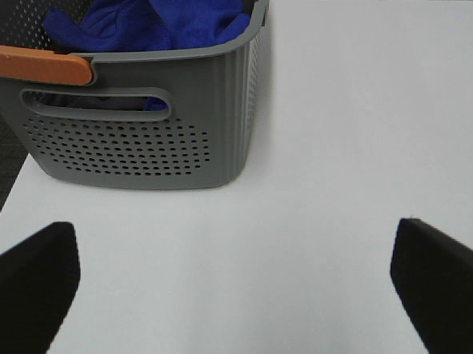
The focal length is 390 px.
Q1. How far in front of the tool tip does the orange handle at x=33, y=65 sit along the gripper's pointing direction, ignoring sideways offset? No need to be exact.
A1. 18 centimeters

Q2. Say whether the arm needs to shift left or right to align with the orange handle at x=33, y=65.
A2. left

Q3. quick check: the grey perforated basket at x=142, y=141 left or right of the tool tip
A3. left

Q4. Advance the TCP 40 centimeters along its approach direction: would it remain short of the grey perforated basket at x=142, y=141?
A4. no

